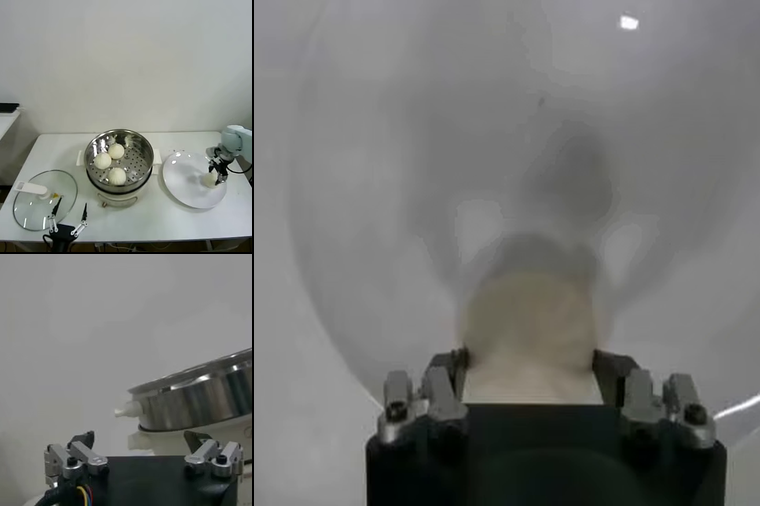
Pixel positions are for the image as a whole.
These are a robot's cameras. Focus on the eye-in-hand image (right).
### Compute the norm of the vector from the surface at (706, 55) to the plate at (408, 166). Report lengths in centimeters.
17.2 centimeters

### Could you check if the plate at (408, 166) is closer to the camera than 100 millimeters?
no

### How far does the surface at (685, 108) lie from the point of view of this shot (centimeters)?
It's 24.5 centimeters away.

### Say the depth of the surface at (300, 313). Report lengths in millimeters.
About 258 millimeters from the camera.

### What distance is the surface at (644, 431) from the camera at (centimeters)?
Roughly 14.7 centimeters.

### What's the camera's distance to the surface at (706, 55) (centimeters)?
24.1 centimeters.

